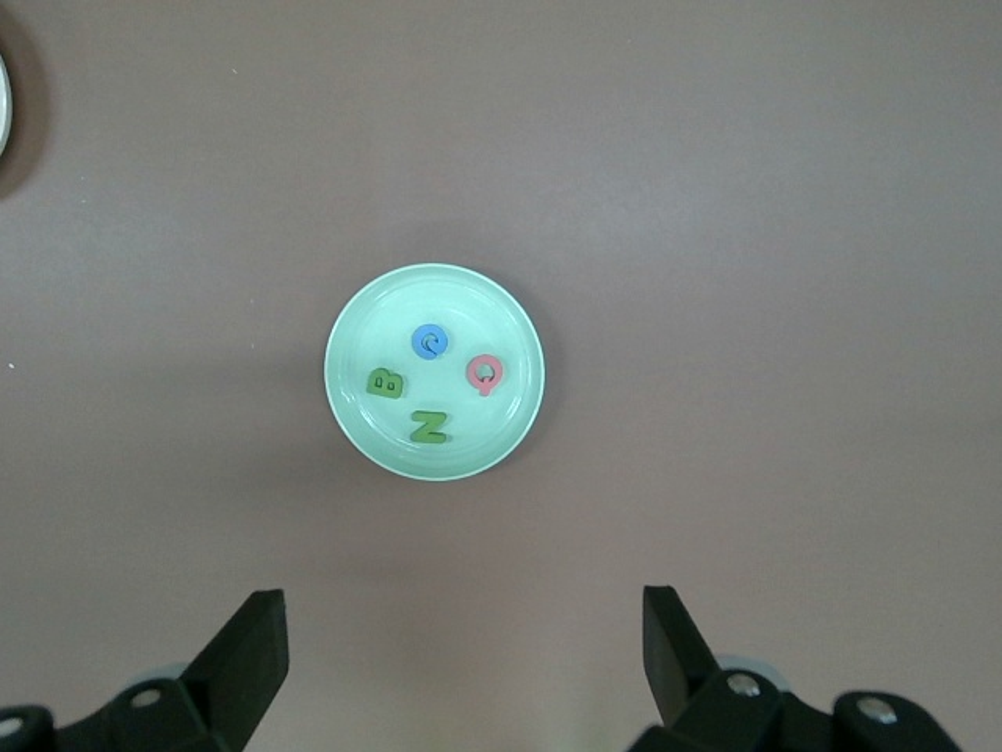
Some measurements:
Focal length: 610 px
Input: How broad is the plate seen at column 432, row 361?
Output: roughly 198 mm
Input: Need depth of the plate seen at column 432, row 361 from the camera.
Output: Depth: 566 mm.
